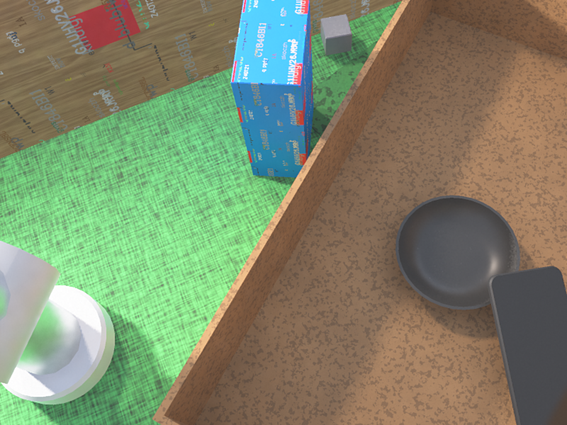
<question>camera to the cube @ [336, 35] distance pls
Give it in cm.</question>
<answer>Approximately 74.4cm</answer>
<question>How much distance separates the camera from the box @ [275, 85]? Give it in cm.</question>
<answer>Approximately 54.0cm</answer>
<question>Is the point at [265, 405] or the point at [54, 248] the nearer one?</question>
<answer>The point at [265, 405]</answer>
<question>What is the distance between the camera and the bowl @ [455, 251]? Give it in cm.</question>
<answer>Approximately 64.6cm</answer>
